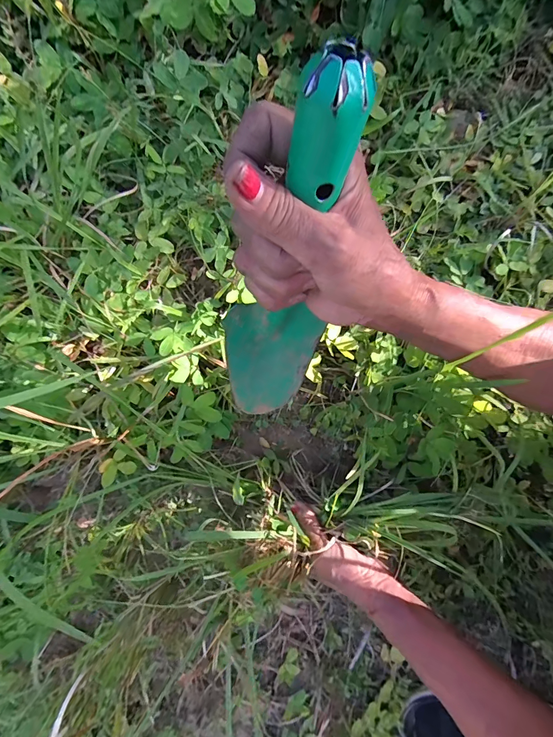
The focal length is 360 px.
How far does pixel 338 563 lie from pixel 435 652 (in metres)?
0.094

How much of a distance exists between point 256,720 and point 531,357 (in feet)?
1.802

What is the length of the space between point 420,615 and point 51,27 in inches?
25.44

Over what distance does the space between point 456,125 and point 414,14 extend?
0.386 ft

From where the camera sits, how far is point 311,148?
135mm

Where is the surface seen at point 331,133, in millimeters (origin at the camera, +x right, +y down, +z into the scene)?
(19, -83, 128)

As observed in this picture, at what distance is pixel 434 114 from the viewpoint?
40.0 cm

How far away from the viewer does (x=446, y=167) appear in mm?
391

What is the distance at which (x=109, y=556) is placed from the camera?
37.2 centimetres

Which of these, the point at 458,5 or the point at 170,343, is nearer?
the point at 170,343

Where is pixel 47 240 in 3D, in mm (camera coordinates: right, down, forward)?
(-226, -127, 358)

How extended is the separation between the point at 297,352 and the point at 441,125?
31.5cm

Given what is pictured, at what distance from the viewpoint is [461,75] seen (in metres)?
0.393

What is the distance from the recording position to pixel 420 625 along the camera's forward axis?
30.2 centimetres

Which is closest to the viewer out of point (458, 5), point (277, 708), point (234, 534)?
point (234, 534)

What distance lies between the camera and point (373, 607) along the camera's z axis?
31.7 cm

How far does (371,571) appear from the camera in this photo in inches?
12.96

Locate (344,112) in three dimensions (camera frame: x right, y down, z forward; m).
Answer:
(0.023, -0.086, 0.122)

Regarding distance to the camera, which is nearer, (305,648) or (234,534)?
(234,534)

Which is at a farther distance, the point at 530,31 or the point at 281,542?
the point at 530,31

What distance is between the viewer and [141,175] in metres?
0.375

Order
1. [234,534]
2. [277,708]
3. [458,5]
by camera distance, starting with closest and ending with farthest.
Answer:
[234,534] < [458,5] < [277,708]

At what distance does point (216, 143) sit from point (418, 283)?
0.984 feet
